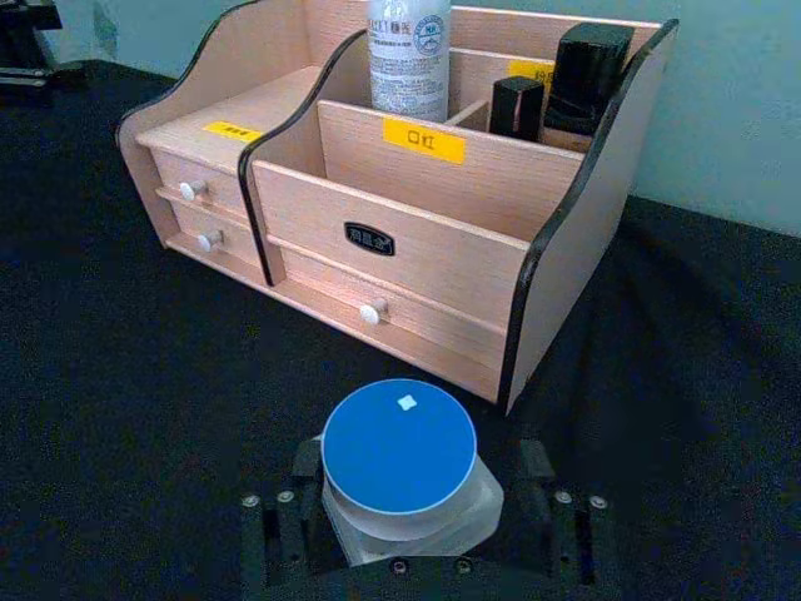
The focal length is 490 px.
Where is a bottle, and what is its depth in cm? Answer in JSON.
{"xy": [407, 30], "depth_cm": 24.5}
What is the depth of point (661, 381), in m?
0.250
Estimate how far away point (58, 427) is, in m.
0.248
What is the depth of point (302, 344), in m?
0.284
